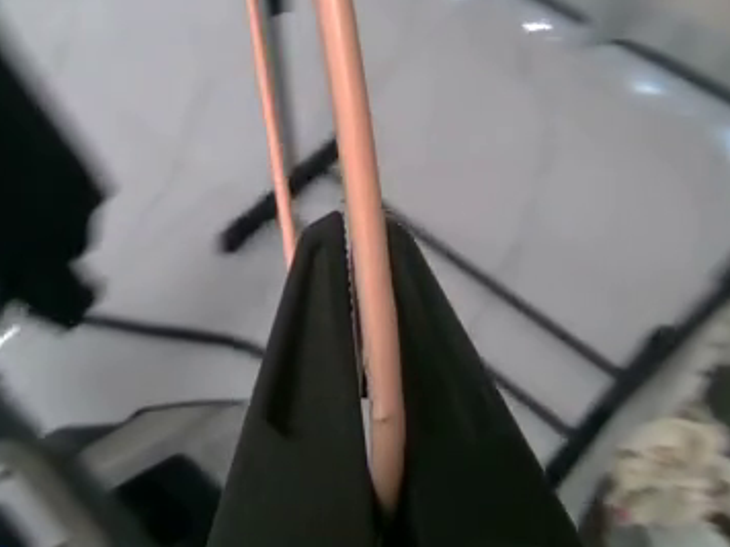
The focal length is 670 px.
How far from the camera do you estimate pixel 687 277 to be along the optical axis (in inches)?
51.32

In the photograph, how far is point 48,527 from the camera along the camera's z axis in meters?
0.38

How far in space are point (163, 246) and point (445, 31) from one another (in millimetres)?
860

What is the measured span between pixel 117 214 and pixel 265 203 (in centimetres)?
31.3

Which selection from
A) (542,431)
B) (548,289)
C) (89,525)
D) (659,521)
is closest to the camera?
(89,525)

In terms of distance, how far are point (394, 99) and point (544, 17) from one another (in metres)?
0.44

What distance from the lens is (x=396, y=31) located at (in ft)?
5.29

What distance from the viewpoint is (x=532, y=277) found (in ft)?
4.25

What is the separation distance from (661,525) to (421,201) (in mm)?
799

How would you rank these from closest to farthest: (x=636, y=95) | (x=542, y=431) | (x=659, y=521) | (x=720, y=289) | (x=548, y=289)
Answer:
(x=659, y=521) < (x=720, y=289) < (x=542, y=431) < (x=548, y=289) < (x=636, y=95)

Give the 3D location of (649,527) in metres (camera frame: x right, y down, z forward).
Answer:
(0.297, 0.269, 0.744)

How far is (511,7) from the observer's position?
164.7cm

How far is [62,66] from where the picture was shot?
5.056 feet

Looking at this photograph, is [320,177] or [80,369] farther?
[320,177]

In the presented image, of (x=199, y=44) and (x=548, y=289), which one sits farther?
(x=199, y=44)

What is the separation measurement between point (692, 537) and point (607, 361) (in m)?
0.57

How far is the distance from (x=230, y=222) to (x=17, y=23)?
87.9 centimetres

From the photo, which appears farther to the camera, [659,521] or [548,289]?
[548,289]

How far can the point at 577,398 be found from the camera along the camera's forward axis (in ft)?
3.88

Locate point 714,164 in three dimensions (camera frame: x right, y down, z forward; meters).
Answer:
(0.710, -0.225, 1.432)

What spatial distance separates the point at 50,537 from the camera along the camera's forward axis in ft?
1.23

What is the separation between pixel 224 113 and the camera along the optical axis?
1.48 meters

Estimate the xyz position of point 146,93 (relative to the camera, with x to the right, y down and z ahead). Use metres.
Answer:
(-0.519, -0.426, 1.504)
